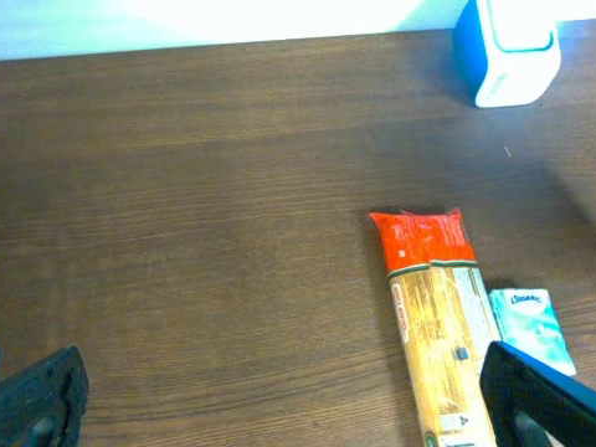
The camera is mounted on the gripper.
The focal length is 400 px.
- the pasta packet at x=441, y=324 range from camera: 340 mm
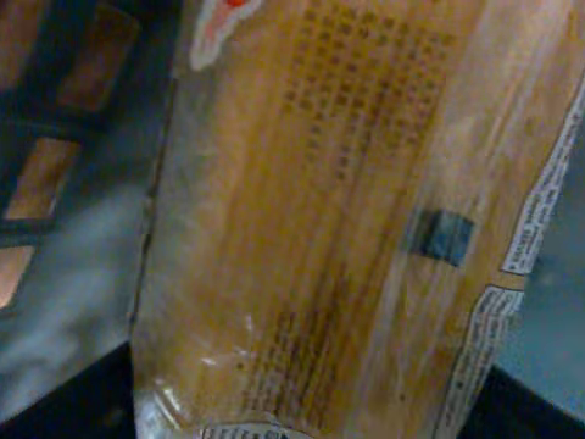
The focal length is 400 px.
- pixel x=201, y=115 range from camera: 61 mm
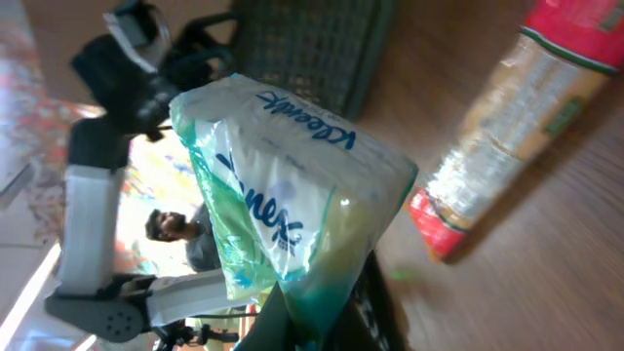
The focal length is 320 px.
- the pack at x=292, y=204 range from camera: 72 mm
